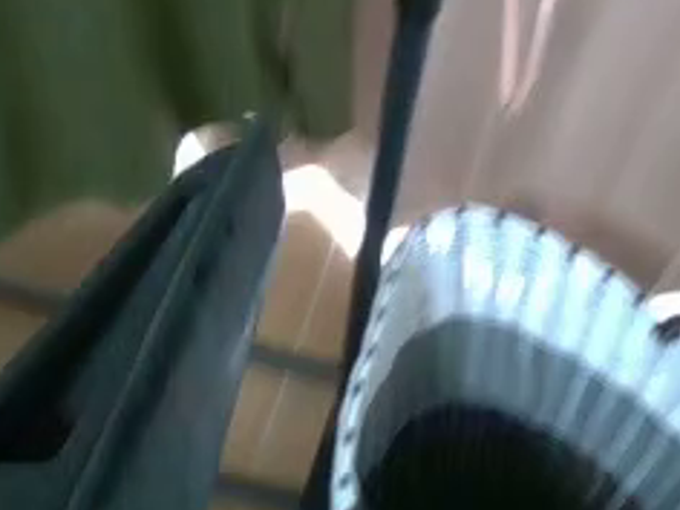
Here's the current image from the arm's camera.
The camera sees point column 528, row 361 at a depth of 852 millimetres.
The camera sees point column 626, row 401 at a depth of 803 millimetres.
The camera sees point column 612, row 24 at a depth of 854 millimetres.
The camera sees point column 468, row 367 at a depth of 882 millimetres.
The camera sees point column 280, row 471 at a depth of 1085 millimetres.
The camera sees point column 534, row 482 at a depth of 936 millimetres.
